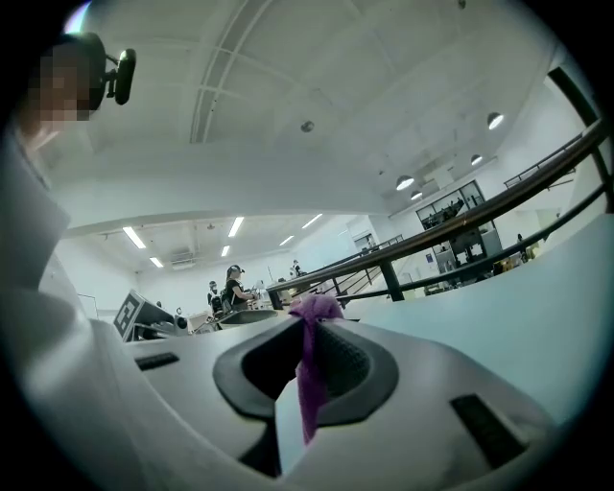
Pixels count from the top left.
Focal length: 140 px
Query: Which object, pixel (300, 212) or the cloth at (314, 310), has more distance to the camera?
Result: pixel (300, 212)
